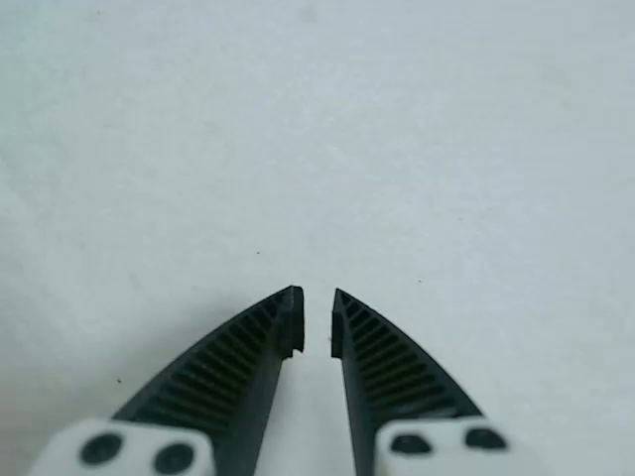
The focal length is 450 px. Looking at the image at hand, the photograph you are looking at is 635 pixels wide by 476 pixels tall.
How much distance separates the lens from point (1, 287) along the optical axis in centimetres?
14.2

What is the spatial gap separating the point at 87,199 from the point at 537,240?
6.41 inches

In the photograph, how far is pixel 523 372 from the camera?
0.159 metres

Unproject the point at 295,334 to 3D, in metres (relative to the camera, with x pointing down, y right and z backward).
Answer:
(0.027, -0.009, -0.126)

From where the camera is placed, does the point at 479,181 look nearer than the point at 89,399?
No

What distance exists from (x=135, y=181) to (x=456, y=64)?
0.133 meters

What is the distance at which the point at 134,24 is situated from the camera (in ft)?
0.550

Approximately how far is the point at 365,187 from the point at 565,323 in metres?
0.089

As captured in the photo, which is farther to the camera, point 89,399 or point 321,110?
point 321,110

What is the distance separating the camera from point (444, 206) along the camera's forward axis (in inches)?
6.66

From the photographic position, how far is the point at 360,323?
0.385 ft

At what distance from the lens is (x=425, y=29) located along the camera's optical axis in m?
0.185

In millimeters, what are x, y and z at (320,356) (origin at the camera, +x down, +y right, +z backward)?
(40, -2, -151)

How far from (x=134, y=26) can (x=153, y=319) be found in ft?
0.357

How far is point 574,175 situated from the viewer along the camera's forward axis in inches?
7.08

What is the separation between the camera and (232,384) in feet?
0.307

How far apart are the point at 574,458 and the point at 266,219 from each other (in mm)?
136

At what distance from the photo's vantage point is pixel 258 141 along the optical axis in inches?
6.49

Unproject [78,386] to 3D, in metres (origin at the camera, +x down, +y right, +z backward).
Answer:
(0.046, -0.077, -0.139)

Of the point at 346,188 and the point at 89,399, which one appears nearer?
the point at 89,399

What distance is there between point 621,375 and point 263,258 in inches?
5.41
